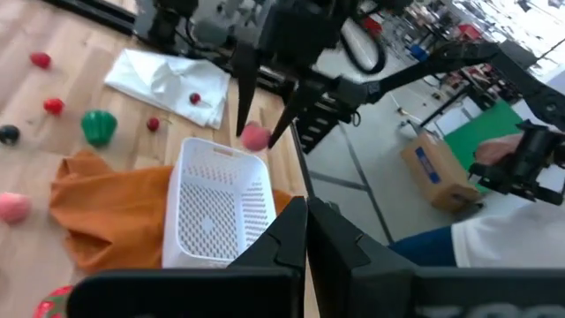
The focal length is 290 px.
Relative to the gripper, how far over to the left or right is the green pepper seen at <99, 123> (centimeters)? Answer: 29.2 cm to the left, roughly.
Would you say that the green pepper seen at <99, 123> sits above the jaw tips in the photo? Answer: Yes.
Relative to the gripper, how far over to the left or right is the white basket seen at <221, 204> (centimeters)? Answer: 12.2 cm to the left, roughly.
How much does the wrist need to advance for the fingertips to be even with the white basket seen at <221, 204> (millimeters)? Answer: 348 mm more.
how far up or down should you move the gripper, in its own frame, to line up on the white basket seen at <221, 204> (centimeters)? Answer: Go 18.6 cm down.
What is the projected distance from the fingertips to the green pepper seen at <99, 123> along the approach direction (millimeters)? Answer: 327 mm.
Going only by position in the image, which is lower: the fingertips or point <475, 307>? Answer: In the image, point <475, 307> appears lower than the fingertips.
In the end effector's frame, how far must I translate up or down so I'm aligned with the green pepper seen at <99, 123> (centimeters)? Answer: It's 3.7 cm down in the gripper's frame.
